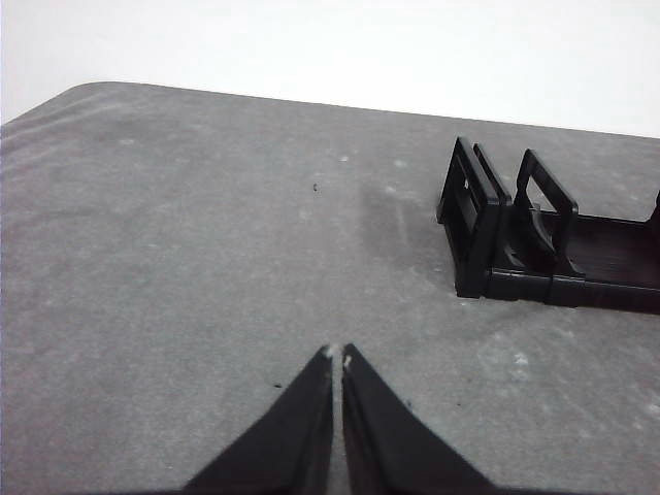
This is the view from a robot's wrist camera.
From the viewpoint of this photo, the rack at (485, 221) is 12 in away.
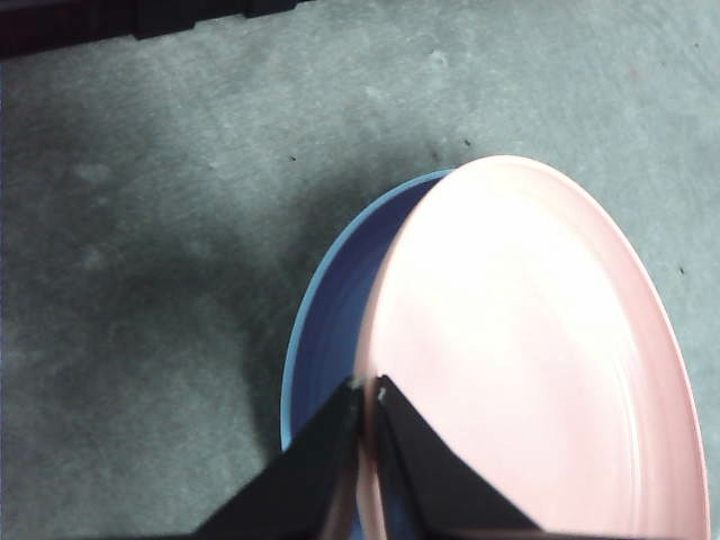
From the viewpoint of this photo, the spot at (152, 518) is 7 in away.
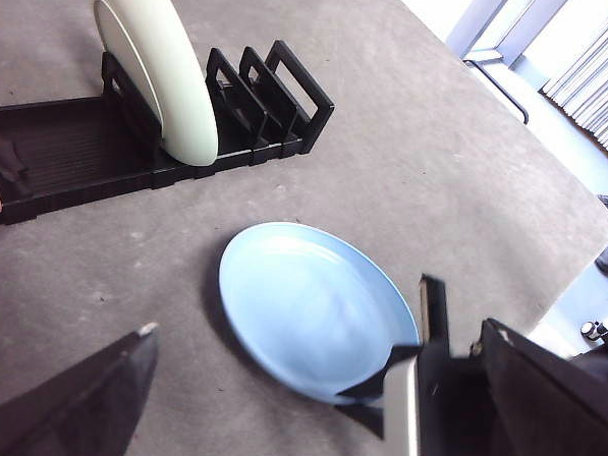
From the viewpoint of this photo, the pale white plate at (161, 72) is 14 in away.
